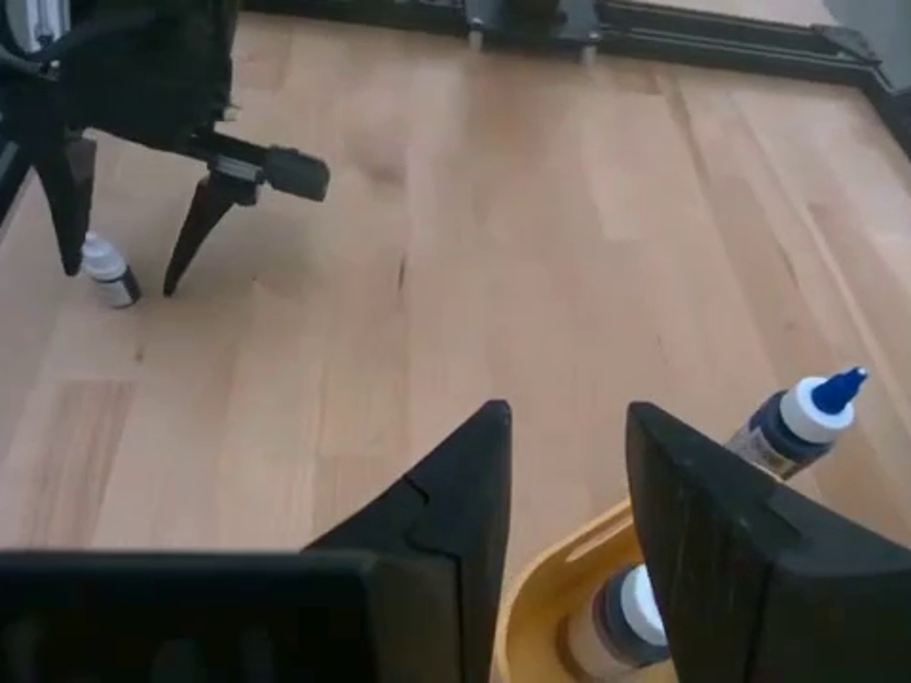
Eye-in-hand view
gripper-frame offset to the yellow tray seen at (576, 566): 17mm right, then 124mm down, then 113mm forward
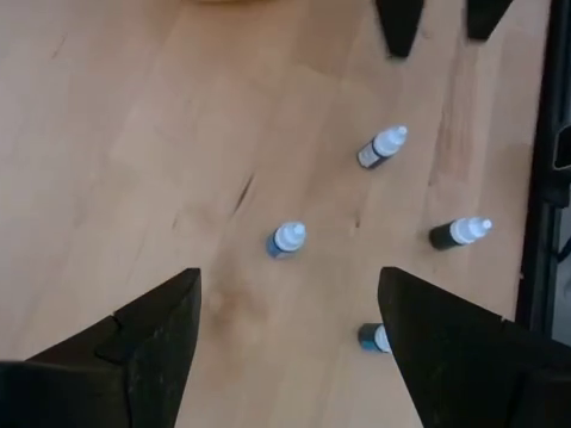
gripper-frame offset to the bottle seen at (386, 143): 90mm right, then 12mm up, then 176mm forward
